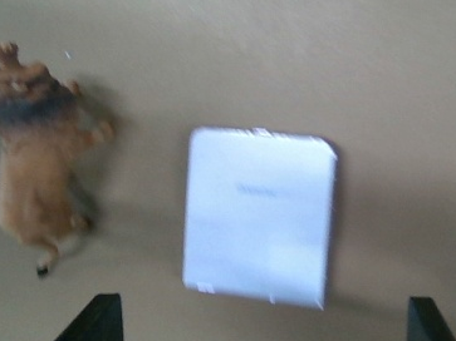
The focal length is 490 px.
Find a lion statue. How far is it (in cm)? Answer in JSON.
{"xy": [15, 98], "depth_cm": 19.5}
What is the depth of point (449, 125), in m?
0.24
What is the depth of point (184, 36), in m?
0.26
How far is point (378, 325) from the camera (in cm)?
25.5
